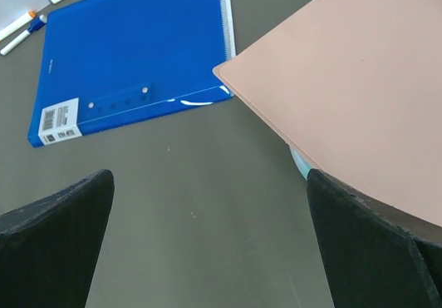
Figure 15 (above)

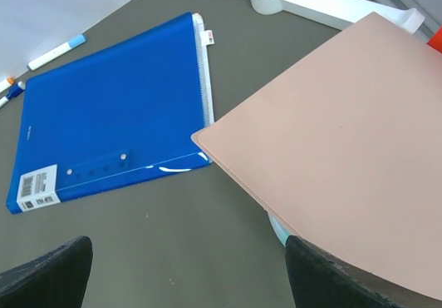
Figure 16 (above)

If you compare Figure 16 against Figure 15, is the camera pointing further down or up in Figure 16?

up

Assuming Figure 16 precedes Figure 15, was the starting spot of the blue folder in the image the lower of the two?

yes

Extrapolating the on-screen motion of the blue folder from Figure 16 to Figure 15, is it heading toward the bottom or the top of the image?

the top

